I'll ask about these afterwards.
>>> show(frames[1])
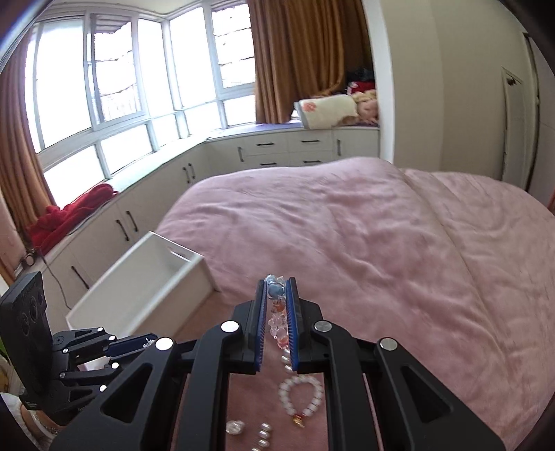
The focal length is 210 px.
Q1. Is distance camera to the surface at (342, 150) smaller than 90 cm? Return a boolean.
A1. False

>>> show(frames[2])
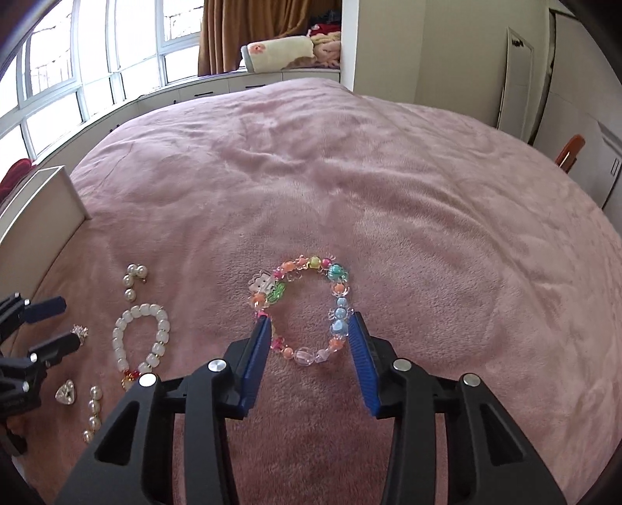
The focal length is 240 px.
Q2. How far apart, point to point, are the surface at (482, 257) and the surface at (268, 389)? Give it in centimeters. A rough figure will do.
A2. 17 cm.

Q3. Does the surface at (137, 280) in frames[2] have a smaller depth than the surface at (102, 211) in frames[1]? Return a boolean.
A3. True

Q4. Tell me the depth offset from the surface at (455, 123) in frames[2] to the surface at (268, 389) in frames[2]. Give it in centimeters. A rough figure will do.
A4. -44 cm.

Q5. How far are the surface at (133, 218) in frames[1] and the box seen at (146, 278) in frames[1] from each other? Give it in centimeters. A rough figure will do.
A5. 75 cm.

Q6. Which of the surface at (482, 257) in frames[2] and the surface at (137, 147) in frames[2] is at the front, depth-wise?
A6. The surface at (482, 257) in frames[2].

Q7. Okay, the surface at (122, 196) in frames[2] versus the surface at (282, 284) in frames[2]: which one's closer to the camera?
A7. The surface at (282, 284) in frames[2].

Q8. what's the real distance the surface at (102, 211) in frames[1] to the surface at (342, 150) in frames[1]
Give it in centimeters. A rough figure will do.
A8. 162 cm.

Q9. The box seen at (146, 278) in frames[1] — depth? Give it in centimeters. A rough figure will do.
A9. 41 cm.

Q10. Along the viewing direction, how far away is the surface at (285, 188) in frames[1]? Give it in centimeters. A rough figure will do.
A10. 67 cm.

